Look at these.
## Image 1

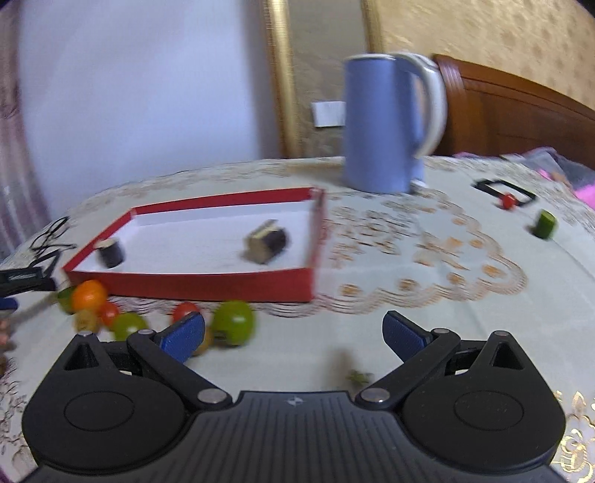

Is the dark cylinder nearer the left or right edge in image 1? left
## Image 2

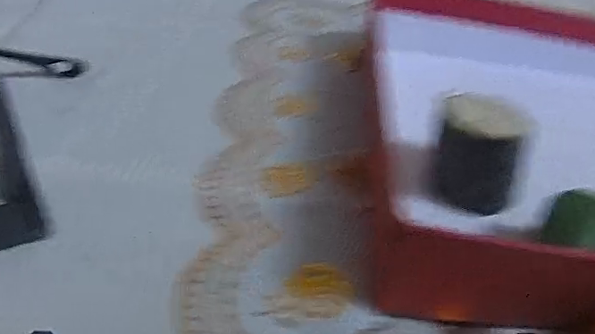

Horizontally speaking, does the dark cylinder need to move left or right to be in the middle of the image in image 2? left
